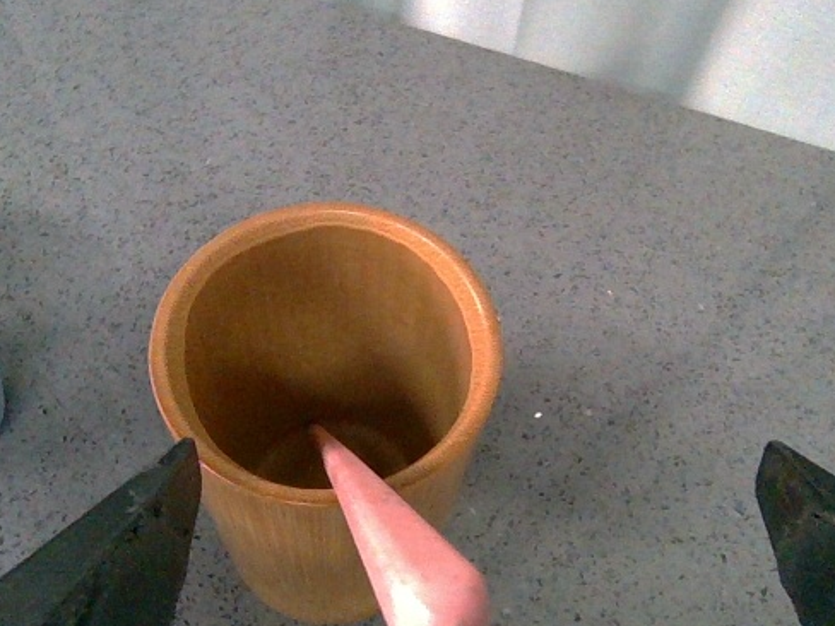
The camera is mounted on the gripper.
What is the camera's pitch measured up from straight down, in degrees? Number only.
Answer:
36
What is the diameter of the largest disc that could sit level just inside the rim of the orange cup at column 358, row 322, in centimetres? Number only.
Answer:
6.9
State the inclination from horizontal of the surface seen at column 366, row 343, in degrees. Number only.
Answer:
90
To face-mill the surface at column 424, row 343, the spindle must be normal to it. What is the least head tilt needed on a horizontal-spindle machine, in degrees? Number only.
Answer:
2
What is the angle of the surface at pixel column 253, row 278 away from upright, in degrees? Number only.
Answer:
7
